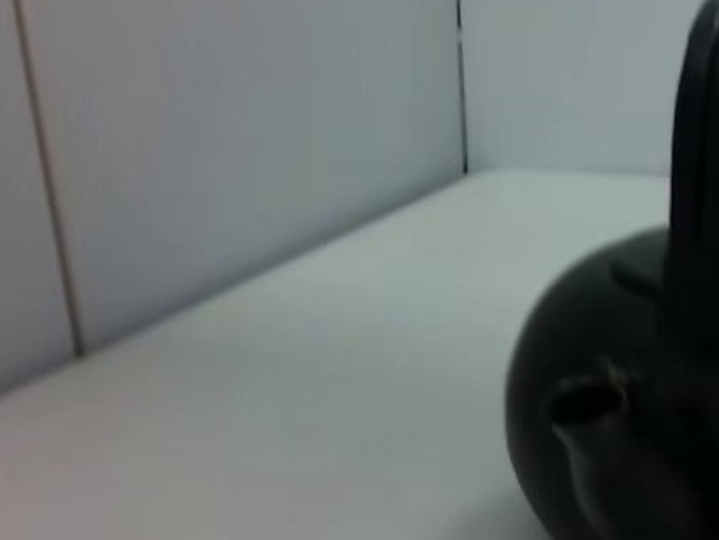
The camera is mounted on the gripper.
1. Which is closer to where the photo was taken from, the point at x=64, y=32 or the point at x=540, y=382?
The point at x=540, y=382
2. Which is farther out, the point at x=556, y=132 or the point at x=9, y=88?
The point at x=556, y=132
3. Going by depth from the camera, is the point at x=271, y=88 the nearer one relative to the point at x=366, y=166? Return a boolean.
True
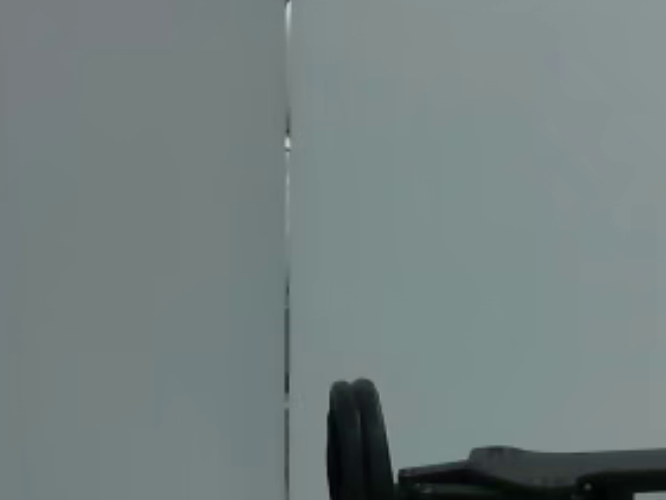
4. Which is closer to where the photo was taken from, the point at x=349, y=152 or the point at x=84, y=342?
The point at x=84, y=342
